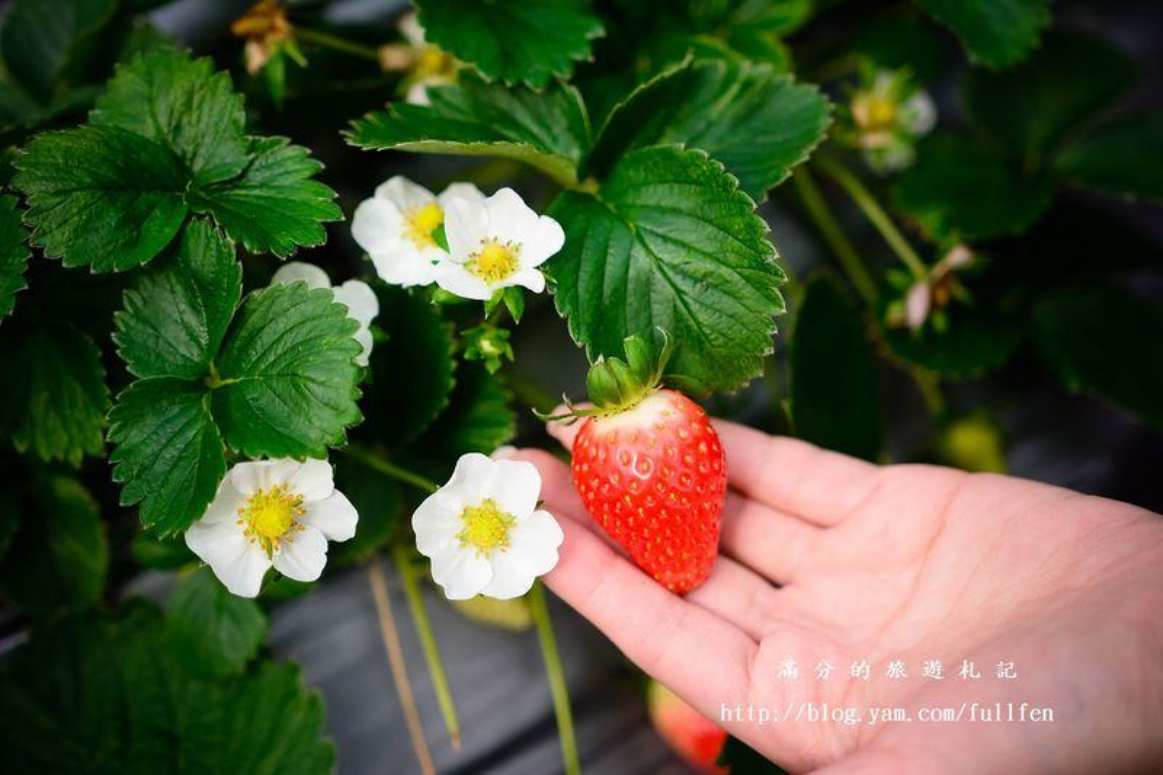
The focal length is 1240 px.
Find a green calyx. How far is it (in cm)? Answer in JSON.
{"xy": [622, 378], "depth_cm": 24.5}
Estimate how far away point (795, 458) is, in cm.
29.3
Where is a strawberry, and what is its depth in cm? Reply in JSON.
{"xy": [652, 468], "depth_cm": 24.8}
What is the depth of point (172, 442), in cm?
24.1
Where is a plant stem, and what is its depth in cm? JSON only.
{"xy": [428, 641], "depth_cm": 31.9}
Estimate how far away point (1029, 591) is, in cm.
24.8
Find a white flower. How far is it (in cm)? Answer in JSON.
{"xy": [272, 522], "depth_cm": 24.2}
